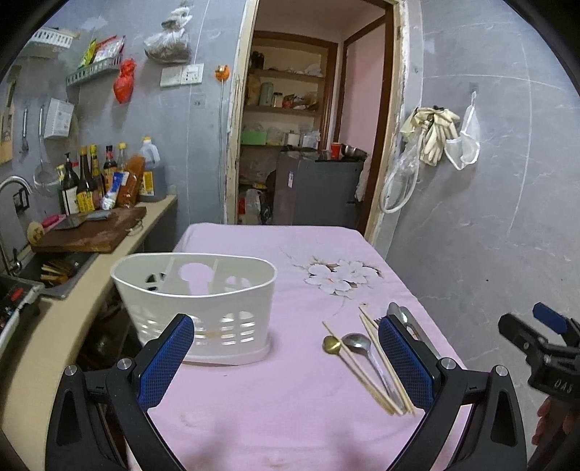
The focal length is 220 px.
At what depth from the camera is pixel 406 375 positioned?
73 mm

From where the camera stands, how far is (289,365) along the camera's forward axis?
26.8 cm

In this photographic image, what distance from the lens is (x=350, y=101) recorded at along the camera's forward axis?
149.6 cm

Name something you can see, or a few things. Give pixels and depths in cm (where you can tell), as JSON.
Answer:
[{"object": "pink tablecloth", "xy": [290, 405], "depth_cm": 21.4}, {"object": "cutting board", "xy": [90, 232]}, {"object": "kitchen counter", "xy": [79, 290]}, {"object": "spoons", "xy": [357, 344], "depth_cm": 29.3}, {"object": "white slotted utensil caddy", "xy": [195, 304], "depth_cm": 19.5}, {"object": "doorway", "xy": [311, 145], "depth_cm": 191.6}]

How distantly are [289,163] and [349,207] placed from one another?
48.6 cm

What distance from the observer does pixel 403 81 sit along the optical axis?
0.70 metres

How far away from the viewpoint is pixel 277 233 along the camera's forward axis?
1.903ft

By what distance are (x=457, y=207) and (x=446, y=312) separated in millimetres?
424

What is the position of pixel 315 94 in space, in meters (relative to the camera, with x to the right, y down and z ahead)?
(0.285, -1.573, 1.792)

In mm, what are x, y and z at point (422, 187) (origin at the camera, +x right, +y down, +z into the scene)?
(622, -300, 858)

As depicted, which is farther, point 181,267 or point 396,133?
point 396,133

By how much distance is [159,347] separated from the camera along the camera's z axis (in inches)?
2.94

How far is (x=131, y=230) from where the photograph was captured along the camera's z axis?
50.4cm

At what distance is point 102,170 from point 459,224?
56.45 inches

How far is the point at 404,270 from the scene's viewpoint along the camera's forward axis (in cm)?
101.6

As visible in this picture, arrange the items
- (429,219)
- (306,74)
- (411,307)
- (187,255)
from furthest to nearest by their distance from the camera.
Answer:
1. (306,74)
2. (429,219)
3. (411,307)
4. (187,255)

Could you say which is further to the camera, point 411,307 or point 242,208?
point 242,208

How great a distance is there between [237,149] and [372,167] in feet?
2.22
